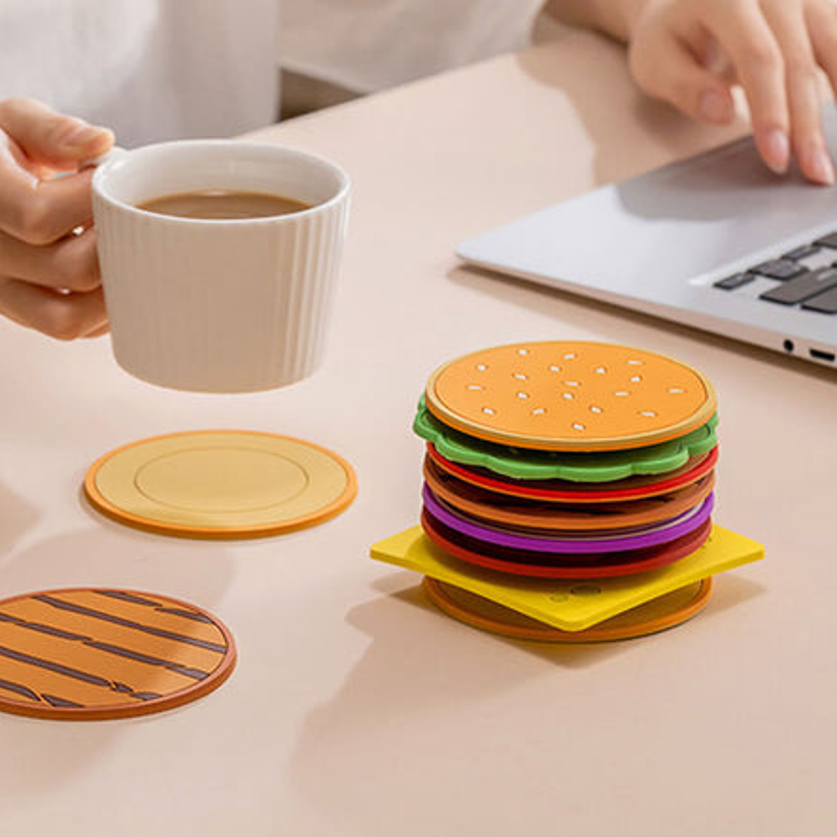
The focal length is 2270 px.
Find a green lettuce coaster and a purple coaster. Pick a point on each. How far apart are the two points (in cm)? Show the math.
Green lettuce coaster: pixel (562, 460), depth ≈ 77.8 cm
Purple coaster: pixel (573, 543), depth ≈ 78.1 cm
Gap in the image plane ≈ 2.9 cm
Depth gap = 78.1 − 77.8 = 0.3 cm
Distance = √(gap in the image plane² + depth gap²) = √(2.9² + 0.3²) = 2.9 cm
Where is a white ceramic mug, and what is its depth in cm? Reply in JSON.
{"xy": [220, 265], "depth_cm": 81.4}
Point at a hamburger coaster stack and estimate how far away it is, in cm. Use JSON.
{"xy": [569, 494], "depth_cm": 77.6}
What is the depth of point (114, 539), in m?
0.85
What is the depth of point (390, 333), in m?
1.05
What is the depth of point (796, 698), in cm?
75.5
